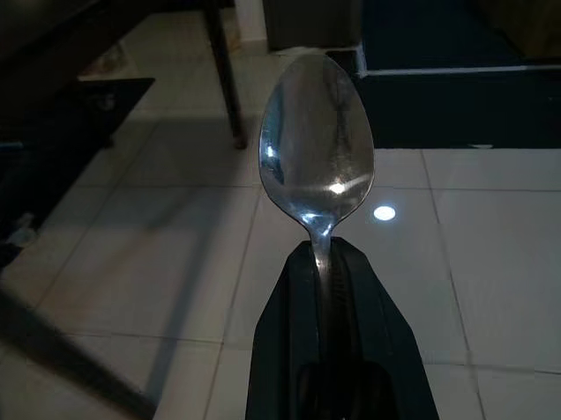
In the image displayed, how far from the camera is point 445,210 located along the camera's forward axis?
105.2 centimetres

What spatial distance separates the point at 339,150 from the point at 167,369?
837 mm

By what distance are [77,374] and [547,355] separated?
2.940 ft

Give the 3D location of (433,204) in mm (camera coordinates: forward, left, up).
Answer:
(1070, -458, 16)

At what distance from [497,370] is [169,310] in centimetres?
75.7

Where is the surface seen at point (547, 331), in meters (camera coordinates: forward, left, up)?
(0.794, -0.590, -0.269)

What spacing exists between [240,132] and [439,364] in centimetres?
96.3

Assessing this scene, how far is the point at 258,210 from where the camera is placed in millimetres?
1130

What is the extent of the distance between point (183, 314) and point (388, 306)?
0.899 m

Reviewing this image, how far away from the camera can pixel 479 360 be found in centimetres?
76.4

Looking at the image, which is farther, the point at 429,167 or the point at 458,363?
the point at 429,167

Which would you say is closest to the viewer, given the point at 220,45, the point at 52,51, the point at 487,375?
the point at 52,51

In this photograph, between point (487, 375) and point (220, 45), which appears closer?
point (487, 375)

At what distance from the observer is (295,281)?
8.6 centimetres

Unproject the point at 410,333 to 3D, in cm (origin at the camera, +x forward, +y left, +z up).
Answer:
(7.4, -2.7, -2.5)

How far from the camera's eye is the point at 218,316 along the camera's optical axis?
889 millimetres

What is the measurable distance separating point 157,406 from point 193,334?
0.164 meters

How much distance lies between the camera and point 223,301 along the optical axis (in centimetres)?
91.3

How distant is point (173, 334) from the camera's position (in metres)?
0.868

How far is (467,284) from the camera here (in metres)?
0.882

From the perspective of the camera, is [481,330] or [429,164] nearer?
[481,330]

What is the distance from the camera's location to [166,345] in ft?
2.786

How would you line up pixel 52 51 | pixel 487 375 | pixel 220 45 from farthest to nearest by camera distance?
1. pixel 220 45
2. pixel 487 375
3. pixel 52 51
